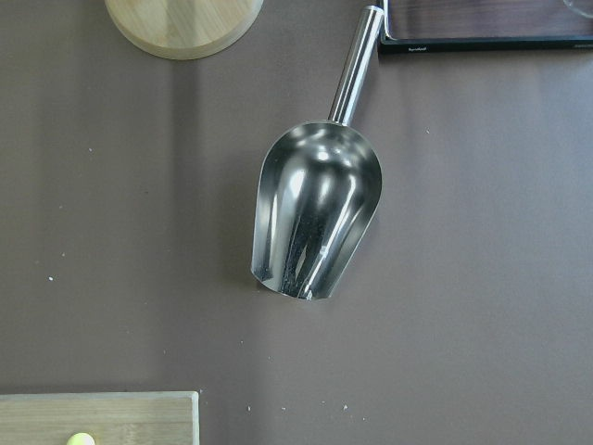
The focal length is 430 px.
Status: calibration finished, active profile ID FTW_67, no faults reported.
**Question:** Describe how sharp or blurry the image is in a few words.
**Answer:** Fairly sharp, slightly soft

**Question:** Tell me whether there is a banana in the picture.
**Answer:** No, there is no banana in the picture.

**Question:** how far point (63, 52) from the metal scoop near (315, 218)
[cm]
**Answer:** 28.1

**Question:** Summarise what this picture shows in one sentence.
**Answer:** A shiny metal scoop lies on a plain brownish-grey surface, with a round wooden object, a dark-edged tray-like object and a wooden board partly visible at the edges.

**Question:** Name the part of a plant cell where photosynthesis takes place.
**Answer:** Photosynthesis takes place in the chloroplasts.

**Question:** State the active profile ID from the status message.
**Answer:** The active profile ID is FTW_67.

